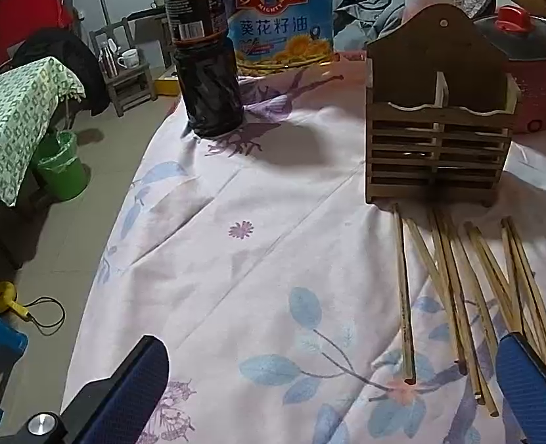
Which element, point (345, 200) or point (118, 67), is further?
point (118, 67)

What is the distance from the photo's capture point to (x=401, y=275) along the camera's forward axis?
0.35 meters

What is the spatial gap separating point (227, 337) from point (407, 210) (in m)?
0.22

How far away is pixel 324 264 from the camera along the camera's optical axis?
0.37 m

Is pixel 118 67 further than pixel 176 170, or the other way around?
pixel 118 67

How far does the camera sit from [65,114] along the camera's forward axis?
2330 mm

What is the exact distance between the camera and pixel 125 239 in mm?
419

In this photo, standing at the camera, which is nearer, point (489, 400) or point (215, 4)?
point (489, 400)

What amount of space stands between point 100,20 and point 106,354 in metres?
2.76

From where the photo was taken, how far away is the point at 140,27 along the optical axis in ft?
7.85

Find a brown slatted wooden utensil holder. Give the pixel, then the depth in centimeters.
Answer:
(438, 133), 34.5 centimeters

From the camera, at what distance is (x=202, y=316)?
1.140 ft

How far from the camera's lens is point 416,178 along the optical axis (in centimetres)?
38.8

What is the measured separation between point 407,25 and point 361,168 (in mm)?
180

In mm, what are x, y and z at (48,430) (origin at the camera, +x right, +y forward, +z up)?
(-50, 69, -43)

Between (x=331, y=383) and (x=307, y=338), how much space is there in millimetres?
44

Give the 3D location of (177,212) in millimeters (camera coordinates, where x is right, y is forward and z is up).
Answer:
(-106, 441, 10)

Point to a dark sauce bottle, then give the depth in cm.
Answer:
(202, 41), 45.7 cm

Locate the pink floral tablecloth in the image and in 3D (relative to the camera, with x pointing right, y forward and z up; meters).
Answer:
[267,304], at (-0.005, 0.349, -0.071)

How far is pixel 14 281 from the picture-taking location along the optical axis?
143.5 cm
